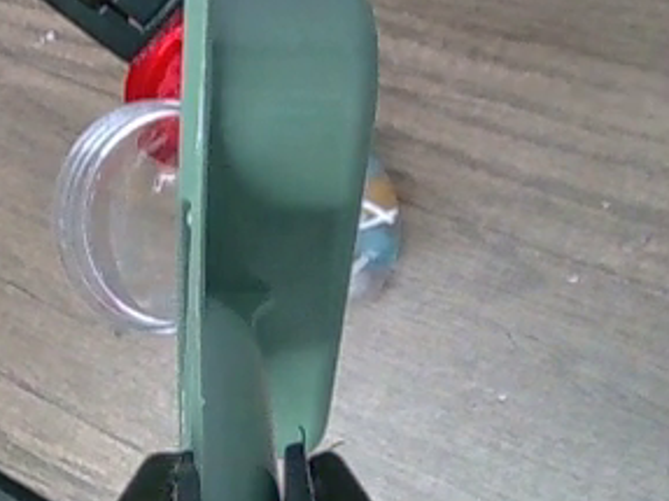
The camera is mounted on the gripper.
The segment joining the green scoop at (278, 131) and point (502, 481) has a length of 10.0 inches.
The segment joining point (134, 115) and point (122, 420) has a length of 7.6 inches.
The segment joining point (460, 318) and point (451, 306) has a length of 0.2 inches.
